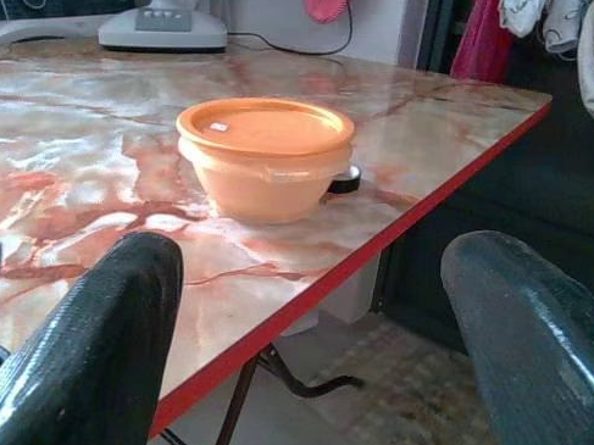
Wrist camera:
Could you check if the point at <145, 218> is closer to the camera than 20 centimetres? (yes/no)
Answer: no
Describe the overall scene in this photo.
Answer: A lidded orange container sits on a marble-patterned table with a red edge, and a small dark round object is partly hidden behind it. Two dark gripper fingers reach in from the bottom corners. In the background are a pale device base with buttons, a cable, and some hanging fabric.
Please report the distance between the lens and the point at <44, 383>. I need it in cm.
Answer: roughly 5.8 centimetres
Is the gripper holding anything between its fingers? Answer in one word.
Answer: No
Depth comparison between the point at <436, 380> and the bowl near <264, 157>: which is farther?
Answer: the point at <436, 380>
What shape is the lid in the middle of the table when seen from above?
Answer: The lid is round.
